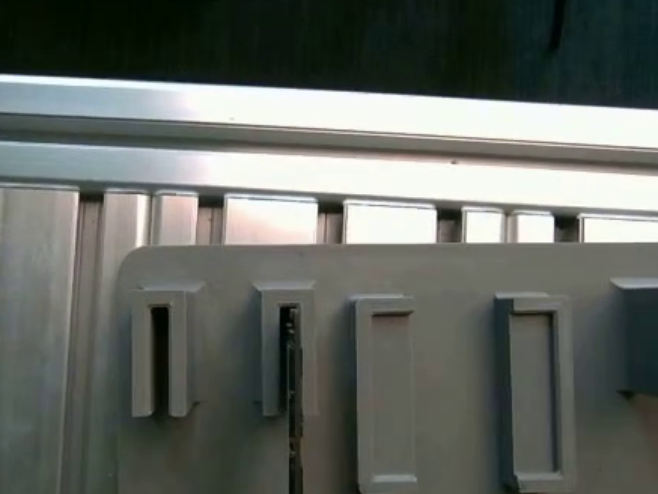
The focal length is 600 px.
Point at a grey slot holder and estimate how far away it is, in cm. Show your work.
Location: (535, 330)
Opposite edges: (533, 294), (539, 492)
Span in the image = sqrt((539 - 533)^2 + (492 - 294)^2) = 198 px
Actual span ≈ 5.8 cm
Distance = focal length * actual span / span in the image = 600 * 5.8 / 198 = 17.6 cm
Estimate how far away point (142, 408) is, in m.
0.16
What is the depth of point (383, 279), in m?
0.19
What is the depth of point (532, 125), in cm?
19.7
